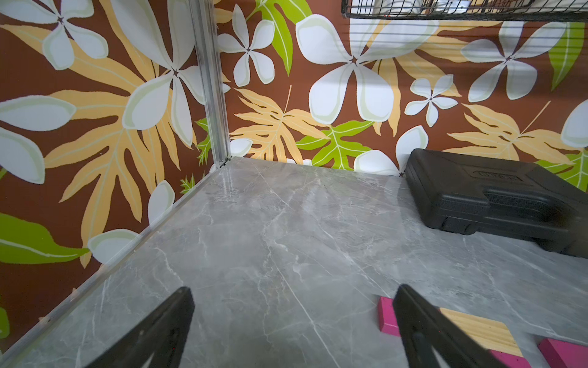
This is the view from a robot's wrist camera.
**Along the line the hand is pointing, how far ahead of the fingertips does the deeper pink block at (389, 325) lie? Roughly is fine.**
6 cm.

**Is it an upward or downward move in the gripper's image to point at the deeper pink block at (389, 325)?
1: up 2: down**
2

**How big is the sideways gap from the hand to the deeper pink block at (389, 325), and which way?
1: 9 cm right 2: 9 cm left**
1

